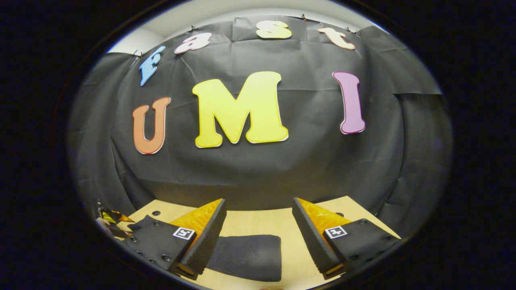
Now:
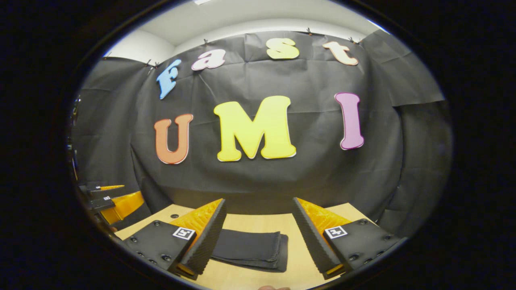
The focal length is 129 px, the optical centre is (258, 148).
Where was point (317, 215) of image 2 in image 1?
on the gripper
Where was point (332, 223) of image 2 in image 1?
on the gripper
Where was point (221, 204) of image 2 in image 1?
on the gripper
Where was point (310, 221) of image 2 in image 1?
on the gripper
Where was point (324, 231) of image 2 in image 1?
on the gripper
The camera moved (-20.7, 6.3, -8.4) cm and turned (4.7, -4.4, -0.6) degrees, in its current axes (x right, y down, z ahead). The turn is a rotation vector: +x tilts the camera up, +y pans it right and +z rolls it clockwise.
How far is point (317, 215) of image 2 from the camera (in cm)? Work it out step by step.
Same point in image 1: it moves with the camera, so can't triangulate
Estimated depth ≈ 9.1 cm
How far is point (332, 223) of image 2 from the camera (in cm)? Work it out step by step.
Same point in image 1: it moves with the camera, so can't triangulate
Estimated depth ≈ 7.3 cm
